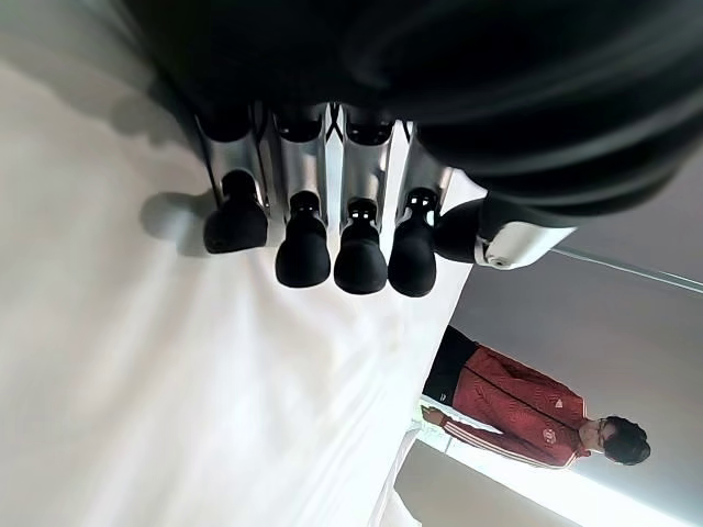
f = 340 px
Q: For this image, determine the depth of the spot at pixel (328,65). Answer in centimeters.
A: Around 6.2 cm
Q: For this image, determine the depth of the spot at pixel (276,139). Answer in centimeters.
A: Around 9.3 cm
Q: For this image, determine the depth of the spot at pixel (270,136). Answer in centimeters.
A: Around 9.3 cm
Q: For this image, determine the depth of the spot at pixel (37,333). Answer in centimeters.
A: Around 7.9 cm
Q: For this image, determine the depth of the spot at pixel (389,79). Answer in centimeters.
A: Around 6.0 cm
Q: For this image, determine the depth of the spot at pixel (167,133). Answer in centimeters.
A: Around 9.2 cm
